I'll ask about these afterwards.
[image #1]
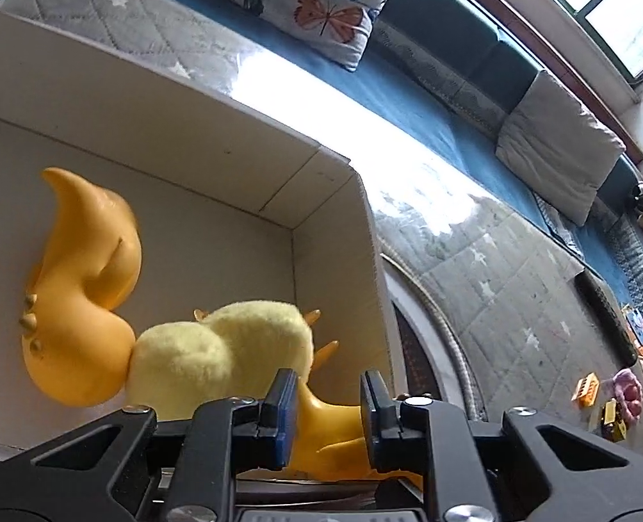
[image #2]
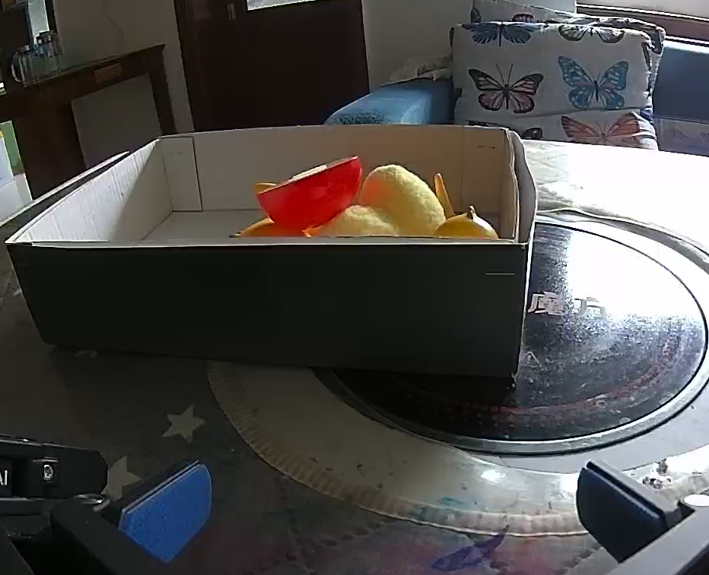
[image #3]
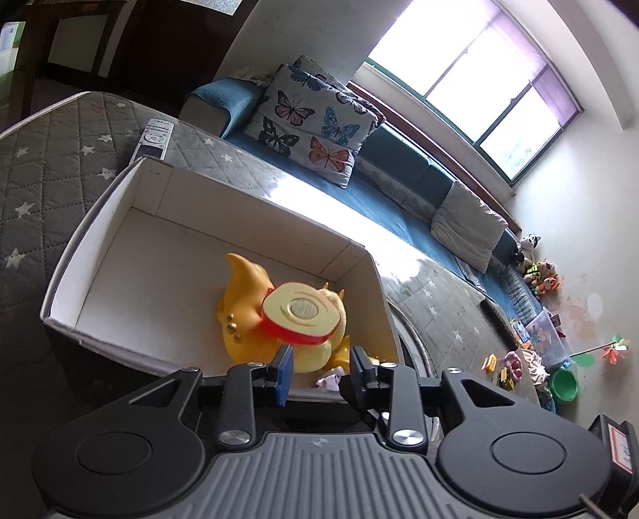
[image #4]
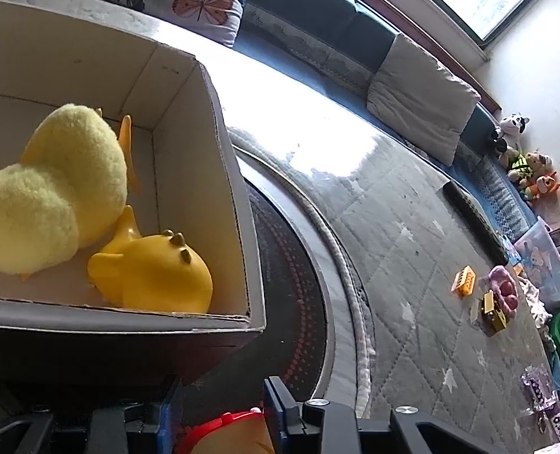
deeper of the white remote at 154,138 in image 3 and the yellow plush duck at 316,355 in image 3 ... The white remote
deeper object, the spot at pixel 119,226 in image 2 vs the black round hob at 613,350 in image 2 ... The spot at pixel 119,226 in image 2
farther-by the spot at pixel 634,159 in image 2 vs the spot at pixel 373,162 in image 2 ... 11.5cm
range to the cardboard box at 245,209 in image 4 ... 17.8cm
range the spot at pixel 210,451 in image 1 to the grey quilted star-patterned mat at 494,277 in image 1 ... 43.7cm
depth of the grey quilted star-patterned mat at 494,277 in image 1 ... 47.0cm
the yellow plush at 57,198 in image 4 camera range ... 13.8cm
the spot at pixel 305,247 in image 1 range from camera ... 30.1cm
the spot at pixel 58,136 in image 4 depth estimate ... 14.6cm
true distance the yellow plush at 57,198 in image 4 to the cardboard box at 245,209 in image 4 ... 7.9cm
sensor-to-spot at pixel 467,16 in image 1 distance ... 160.3cm
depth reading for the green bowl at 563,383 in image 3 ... 140.6cm
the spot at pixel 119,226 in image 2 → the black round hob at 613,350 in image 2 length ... 33.9cm
